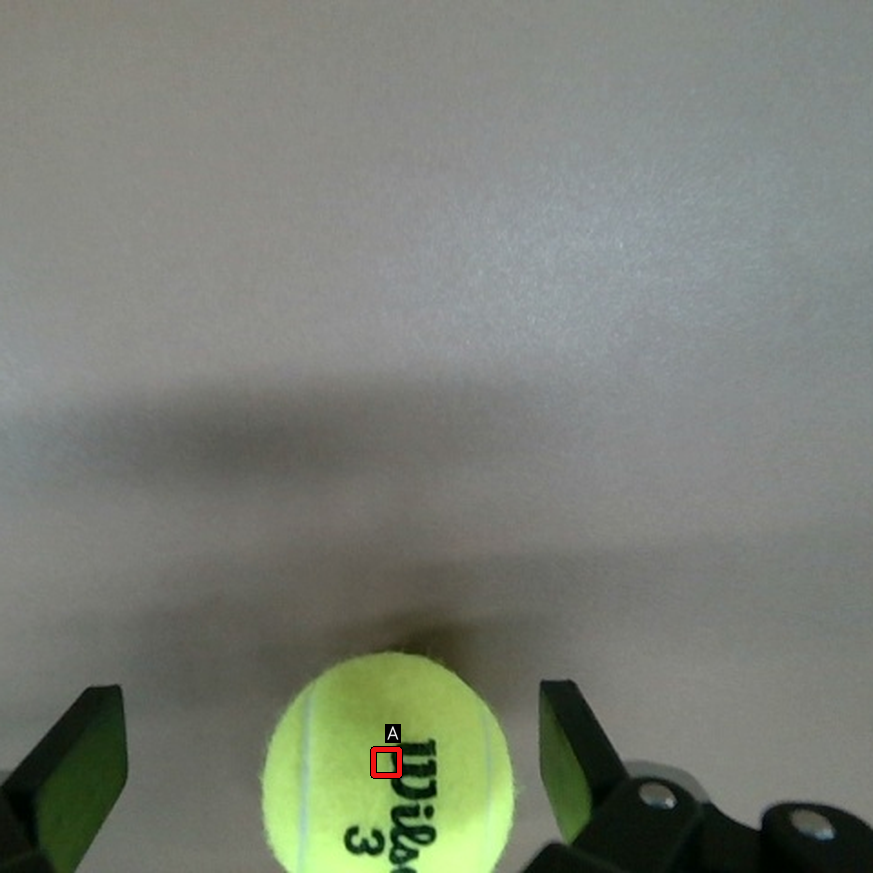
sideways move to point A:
1.3cm right
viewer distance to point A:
16.4cm
